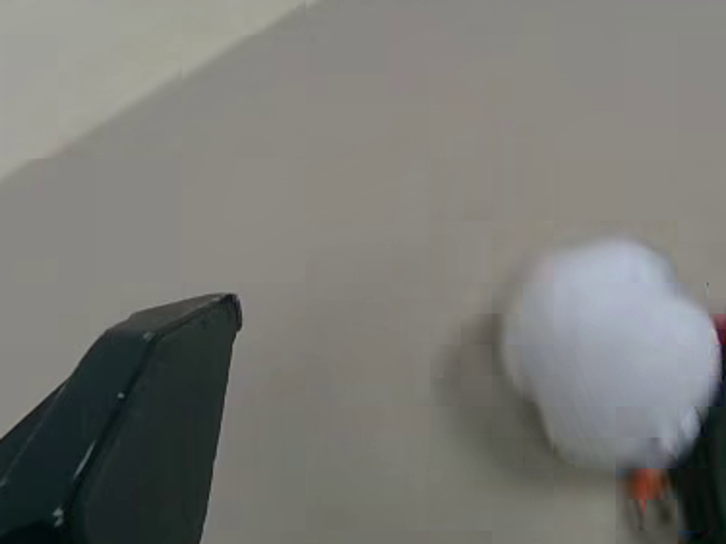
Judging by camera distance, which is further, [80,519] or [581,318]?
[581,318]

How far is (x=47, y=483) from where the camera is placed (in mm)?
64

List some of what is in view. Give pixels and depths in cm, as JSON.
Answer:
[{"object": "charm", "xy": [612, 349], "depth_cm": 21.1}]

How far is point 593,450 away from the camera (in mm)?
208

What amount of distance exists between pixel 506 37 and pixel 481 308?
206 mm

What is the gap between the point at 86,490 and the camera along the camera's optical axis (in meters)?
0.064

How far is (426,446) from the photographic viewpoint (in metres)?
0.219

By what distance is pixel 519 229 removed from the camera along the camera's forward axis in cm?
28.1

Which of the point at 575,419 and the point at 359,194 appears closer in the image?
the point at 575,419

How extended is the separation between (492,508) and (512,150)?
0.169 metres

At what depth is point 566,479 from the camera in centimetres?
20.7

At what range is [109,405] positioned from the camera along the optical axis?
0.231ft

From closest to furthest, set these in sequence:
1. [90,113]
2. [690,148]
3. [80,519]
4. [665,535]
[80,519] → [665,535] → [690,148] → [90,113]

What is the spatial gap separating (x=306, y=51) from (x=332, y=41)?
1.6cm

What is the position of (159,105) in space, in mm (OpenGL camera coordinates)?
(-103, 85, -395)

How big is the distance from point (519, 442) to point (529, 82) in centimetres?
20.7

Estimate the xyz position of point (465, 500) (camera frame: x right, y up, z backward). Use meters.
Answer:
(0.028, -0.062, -0.206)

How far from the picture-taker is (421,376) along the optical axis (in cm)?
23.7
